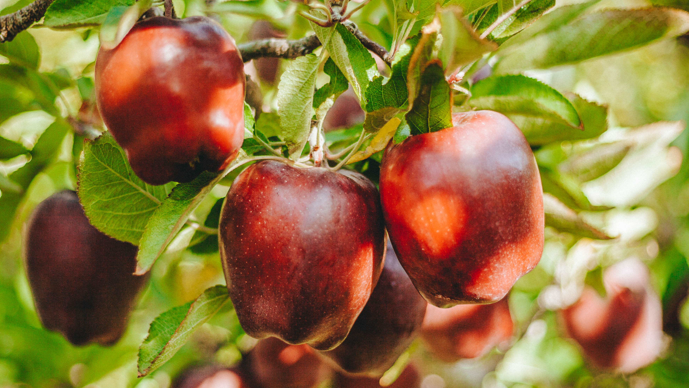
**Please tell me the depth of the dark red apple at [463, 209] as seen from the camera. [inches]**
11.8 inches.

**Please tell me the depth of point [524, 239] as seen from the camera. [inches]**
12.3 inches.

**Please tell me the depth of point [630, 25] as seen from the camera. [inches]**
12.1 inches.

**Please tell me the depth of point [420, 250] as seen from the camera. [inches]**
12.3 inches.

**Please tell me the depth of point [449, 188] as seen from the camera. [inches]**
11.8 inches.

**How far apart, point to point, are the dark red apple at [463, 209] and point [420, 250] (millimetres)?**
29 millimetres.

